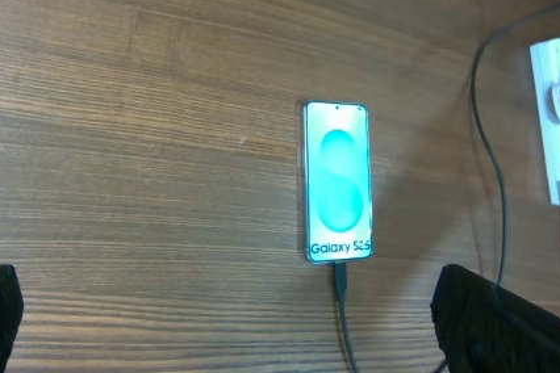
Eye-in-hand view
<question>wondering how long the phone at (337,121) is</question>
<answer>About 14.4 cm.</answer>
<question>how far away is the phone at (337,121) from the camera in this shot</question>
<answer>About 39.8 cm.</answer>
